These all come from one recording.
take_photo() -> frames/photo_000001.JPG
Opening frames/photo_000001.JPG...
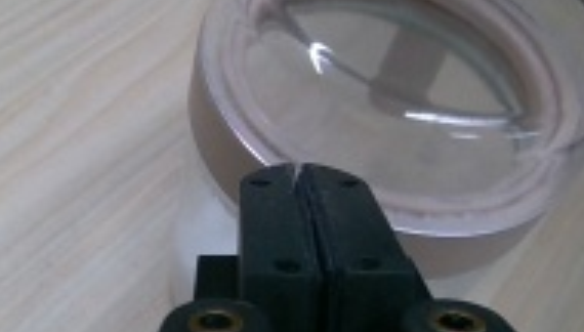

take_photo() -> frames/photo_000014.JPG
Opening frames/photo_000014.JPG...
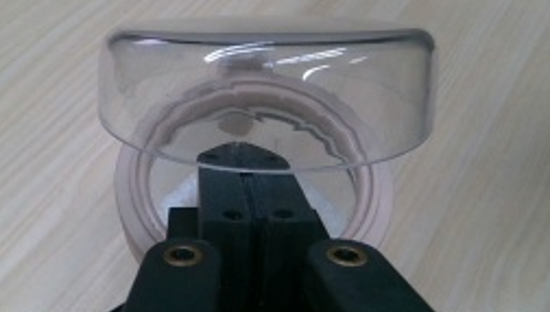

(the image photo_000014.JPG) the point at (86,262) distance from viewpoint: 8.3 in
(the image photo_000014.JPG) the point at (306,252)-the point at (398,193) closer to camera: the point at (306,252)
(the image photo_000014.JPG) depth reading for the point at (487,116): 11.4 in
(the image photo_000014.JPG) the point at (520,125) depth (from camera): 11.4 in
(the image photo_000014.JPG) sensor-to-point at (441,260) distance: 9.2 in
